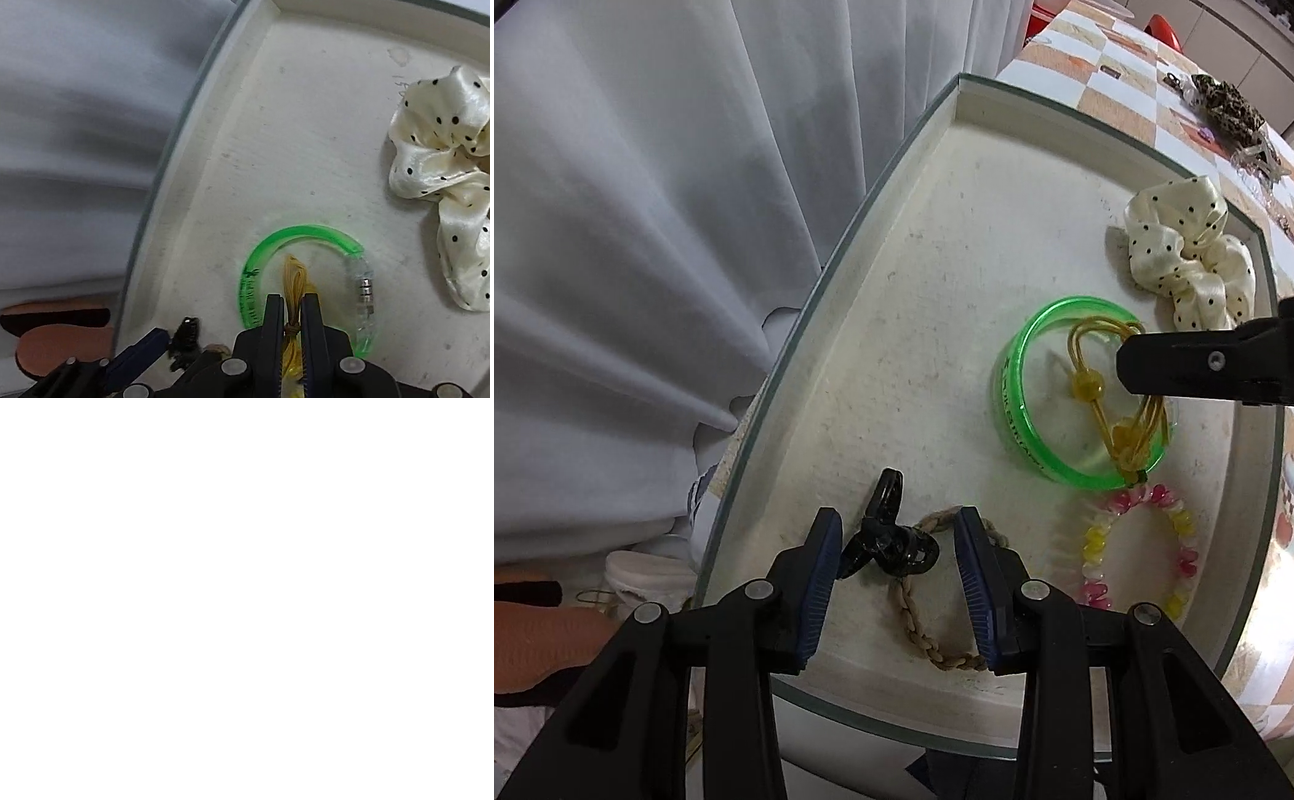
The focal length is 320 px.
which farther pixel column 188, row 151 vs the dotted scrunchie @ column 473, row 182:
pixel column 188, row 151
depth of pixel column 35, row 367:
350 mm
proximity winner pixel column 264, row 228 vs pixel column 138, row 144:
pixel column 264, row 228
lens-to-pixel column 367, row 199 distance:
143 mm
